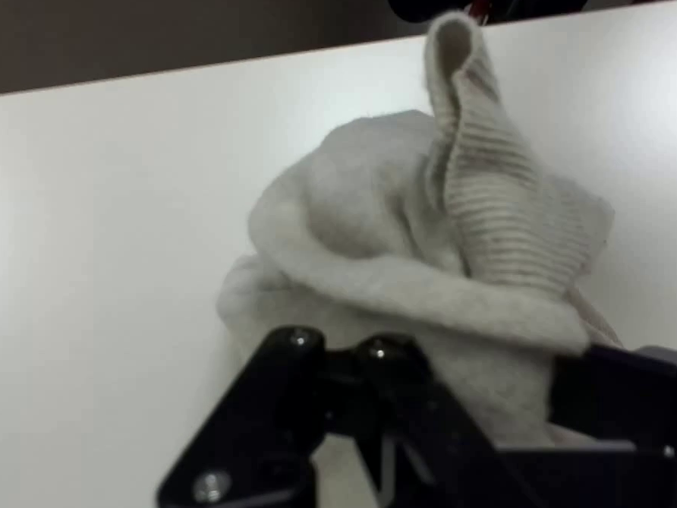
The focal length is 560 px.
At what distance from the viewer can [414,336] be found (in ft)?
0.44

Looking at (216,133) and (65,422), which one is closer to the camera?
(65,422)

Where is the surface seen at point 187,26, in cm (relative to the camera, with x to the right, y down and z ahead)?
(-42.2, -64.1, 161.3)

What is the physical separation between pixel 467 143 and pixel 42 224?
38.8 centimetres

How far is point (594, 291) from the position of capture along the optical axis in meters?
0.42

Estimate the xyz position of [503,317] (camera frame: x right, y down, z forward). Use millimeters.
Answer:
(37, 14, 121)

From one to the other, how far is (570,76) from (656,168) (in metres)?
0.11

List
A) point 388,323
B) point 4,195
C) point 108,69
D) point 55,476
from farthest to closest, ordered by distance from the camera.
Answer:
1. point 108,69
2. point 4,195
3. point 55,476
4. point 388,323

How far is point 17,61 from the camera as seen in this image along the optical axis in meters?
1.59

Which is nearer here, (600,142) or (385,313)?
(385,313)

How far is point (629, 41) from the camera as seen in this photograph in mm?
470

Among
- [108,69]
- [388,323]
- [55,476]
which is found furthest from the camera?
[108,69]

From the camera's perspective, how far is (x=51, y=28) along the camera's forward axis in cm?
161.4

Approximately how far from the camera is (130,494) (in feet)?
1.28

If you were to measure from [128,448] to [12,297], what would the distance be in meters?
0.14

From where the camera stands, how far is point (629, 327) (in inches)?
16.39

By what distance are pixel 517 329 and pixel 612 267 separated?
35.4 centimetres

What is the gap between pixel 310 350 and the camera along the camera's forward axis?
12.2 centimetres

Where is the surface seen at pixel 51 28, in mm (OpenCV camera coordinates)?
(-792, -627, 1614)

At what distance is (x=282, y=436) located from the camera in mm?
100

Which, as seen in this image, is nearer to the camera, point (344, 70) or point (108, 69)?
point (344, 70)

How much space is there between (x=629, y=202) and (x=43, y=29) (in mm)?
1679

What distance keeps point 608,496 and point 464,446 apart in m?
0.02
